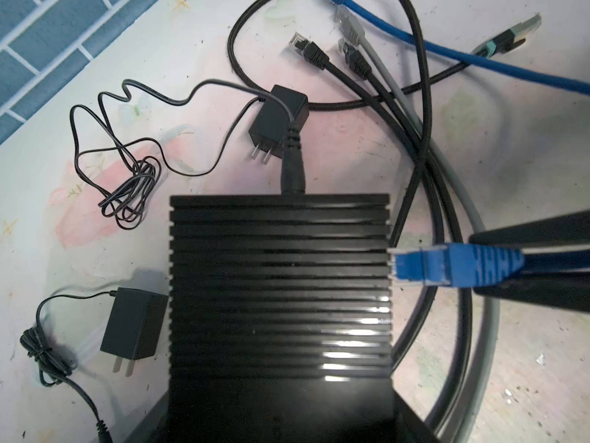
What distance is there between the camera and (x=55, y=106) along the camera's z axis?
0.310 m

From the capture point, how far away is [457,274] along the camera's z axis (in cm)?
8.1

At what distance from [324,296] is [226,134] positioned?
0.229 m

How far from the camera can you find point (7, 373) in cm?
21.3

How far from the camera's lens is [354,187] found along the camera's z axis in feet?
0.732

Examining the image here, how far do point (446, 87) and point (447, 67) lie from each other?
20 mm

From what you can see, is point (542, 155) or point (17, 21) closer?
point (542, 155)

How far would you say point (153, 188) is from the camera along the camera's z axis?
0.251m

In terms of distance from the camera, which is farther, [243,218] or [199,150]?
[199,150]

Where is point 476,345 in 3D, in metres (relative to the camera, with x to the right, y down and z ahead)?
(0.126, 0.081, 0.176)

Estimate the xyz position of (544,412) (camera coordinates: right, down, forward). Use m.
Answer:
(0.159, 0.114, 0.161)

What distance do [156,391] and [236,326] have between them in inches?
7.48

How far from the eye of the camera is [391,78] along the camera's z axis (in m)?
0.236

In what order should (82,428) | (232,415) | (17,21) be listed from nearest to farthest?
(232,415) → (82,428) → (17,21)

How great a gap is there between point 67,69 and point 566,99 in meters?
0.552

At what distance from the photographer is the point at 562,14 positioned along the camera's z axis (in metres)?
0.246

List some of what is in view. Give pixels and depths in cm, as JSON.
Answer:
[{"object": "pale floral tabletop", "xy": [547, 364], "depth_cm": 16.9}, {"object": "black wall adapter", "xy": [278, 114], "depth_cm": 22.5}]

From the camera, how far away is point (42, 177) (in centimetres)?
27.9
